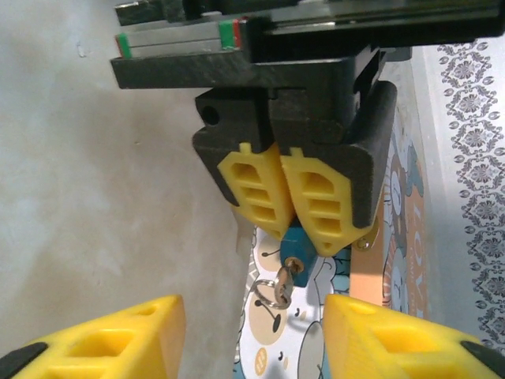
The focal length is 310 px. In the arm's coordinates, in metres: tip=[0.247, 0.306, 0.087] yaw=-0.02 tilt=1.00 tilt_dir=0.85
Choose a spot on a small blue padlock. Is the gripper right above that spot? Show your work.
Small blue padlock: pixel (298, 244)
Going straight down, the gripper lands at: (137, 296)
Gap right in the image ~ 0.026 m
Gap up in the image ~ 0.022 m
Image right, in the arm's axes = (cos(yaw), sin(yaw)) = (cos(-0.02), sin(-0.02)) = (1.000, -0.020)
Image up, in the arm's axes = (-sin(yaw), cos(yaw)) = (0.020, 1.000)
Move = gap right * image right + gap up * image up = 0.026 * (1.000, -0.020) + 0.022 * (0.020, 1.000) = (0.026, 0.021) m
New position = tip + move = (0.247, 0.306) + (0.026, 0.021) = (0.273, 0.327) m
Length of the move = sqrt(0.026**2 + 0.021**2) = 0.033 m
Lined up (within 0.02 m)? 0.033 >= 0.02, so no
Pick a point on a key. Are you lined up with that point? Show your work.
Key: pixel (283, 278)
Going straight down, the gripper lands at: (137, 296)
Gap right in the image ~ 0.025 m
Gap up in the image ~ 0.008 m
Image right, in the arm's axes = (cos(yaw), sin(yaw)) = (cos(-0.02), sin(-0.02)) = (1.000, -0.020)
Image up, in the arm's axes = (-sin(yaw), cos(yaw)) = (0.020, 1.000)
Move = gap right * image right + gap up * image up = 0.025 * (1.000, -0.020) + 0.008 * (0.020, 1.000) = (0.025, 0.007) m
New position = tip + move = (0.247, 0.306) + (0.025, 0.007) = (0.272, 0.313) m
Length of the move = sqrt(0.025**2 + 0.007**2) = 0.026 m
Lined up (within 0.02 m)? 0.026 >= 0.02, so no
